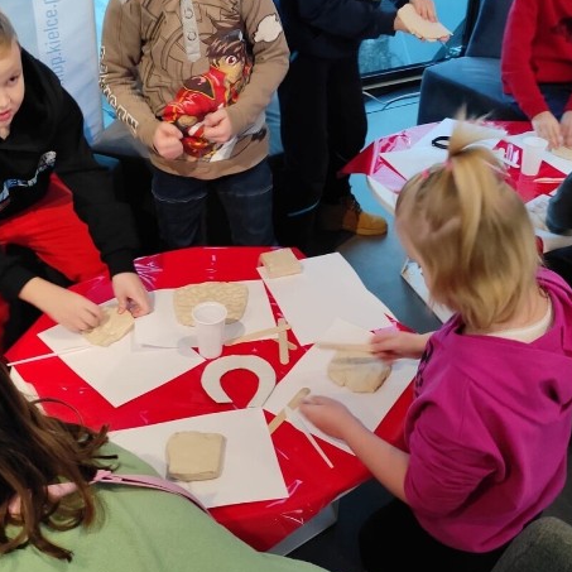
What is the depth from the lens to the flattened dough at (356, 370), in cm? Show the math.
Opposite edges: (328, 365), (386, 379)
Real size across the view ≈ 12.2 cm
Size in the image = √((386 − 328)² + (379 − 365)²) = 60 px
Focal length ≈ 740 px
Depth = focal length × real size ÷ size in the image = 740 × 12.2 ÷ 60 = 150.5 cm
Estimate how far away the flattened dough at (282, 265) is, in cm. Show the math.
Opposite edges: (259, 267), (301, 267)
Real size across the view ≈ 10.5 cm
Size in the image = 301 − 259 = 42 px
Depth = focal length × real size ÷ size in the image = 740 × 10.5 ÷ 42 = 185.0 cm
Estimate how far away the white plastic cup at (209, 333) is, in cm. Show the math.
Opposite edges: (209, 301), (209, 359)
Real size across the view ≈ 11.9 cm
Size in the image = 359 − 301 = 58 px
Depth = focal length × real size ÷ size in the image = 740 × 11.9 ÷ 58 = 151.8 cm
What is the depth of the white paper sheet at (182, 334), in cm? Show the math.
Opposite edges: (134, 324), (272, 310)
Real size across the view ≈ 30.8 cm
Size in the image = √((272 − 134)² + (324 − 310)²) = 139 px
Depth = focal length × real size ÷ size in the image = 740 × 30.8 ÷ 139 = 164.0 cm
